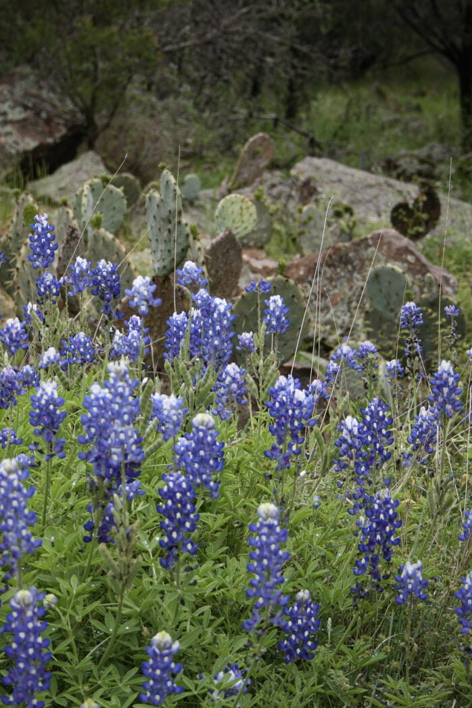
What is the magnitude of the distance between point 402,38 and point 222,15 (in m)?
4.69

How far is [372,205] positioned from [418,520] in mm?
7258

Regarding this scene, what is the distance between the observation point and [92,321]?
4702 mm

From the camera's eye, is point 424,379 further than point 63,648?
Yes

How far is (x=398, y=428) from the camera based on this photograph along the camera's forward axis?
3.52m

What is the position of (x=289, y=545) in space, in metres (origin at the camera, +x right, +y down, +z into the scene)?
(0.16, 0.56, 2.48)

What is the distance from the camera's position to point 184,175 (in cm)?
1165

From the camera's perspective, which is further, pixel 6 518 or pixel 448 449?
pixel 448 449

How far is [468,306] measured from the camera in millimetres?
6603

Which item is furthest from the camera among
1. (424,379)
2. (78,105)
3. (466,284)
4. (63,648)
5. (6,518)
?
(78,105)

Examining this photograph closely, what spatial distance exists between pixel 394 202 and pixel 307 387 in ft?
21.2

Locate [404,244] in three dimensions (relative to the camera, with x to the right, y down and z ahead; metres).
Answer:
(1.25, -0.82, 6.25)

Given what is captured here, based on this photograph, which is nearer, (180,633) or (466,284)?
(180,633)

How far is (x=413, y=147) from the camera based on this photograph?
49.0 ft

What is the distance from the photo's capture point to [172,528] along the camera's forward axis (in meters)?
1.98

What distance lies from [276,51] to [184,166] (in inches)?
107

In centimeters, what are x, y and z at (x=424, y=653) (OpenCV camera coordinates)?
(55, 88, 250)

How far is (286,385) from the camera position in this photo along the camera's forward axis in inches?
93.9

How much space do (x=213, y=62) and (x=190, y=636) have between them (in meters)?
12.4

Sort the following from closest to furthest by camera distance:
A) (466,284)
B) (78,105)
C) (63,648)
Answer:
(63,648), (466,284), (78,105)

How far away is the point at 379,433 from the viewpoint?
2.56 meters

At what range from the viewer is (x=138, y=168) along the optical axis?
35.4 feet

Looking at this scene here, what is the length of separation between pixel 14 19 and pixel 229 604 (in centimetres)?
1119
